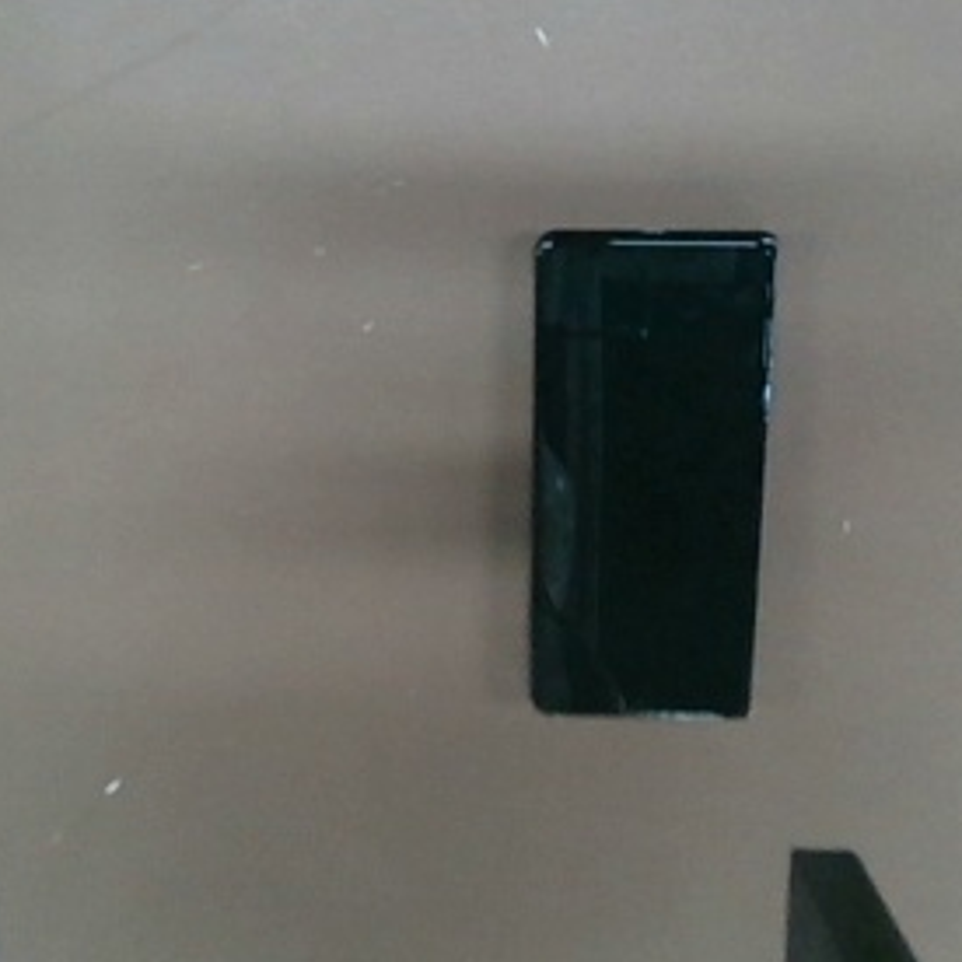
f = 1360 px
Question: how long the slim black rectangular phone is?
Answer: 0.155 m

Question: width of the slim black rectangular phone?
Answer: 0.068 m

Question: How far into the scene is the slim black rectangular phone, counting from the camera?
Answer: 0.401 m

